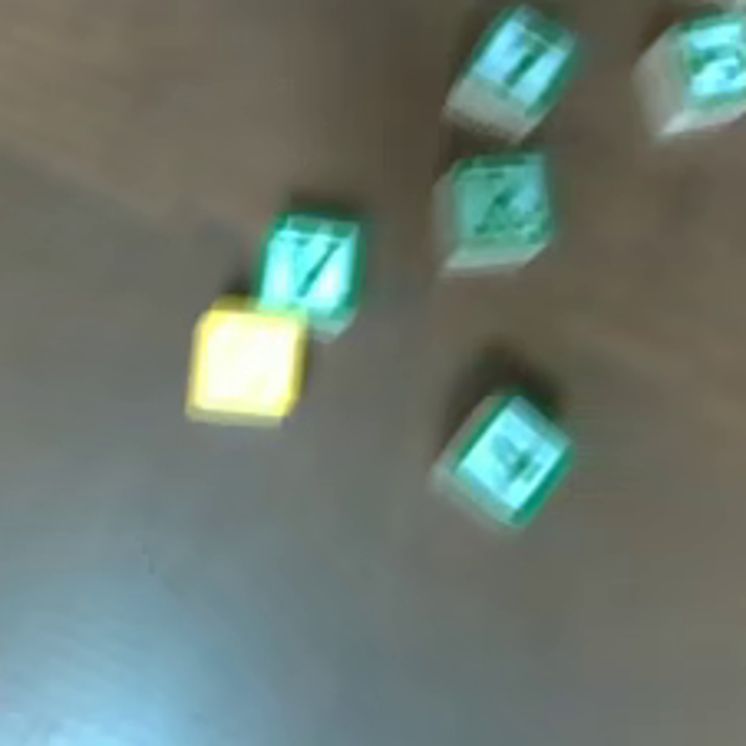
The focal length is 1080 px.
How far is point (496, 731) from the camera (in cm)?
34.5
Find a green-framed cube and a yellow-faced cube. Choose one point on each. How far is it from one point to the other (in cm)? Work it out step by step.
Green-framed cube: pixel (493, 206), depth ≈ 34.5 cm
Yellow-faced cube: pixel (252, 344), depth ≈ 33.1 cm
Offset in the image plane ≈ 8.7 cm
Depth offset = 34.5 - 33.1 = 1.4 cm
Distance = √(offset in the image plane² + depth offset²) = √(8.7² + 1.4²) = 8.8 cm
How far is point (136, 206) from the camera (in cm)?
36.6
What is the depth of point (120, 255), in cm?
36.3
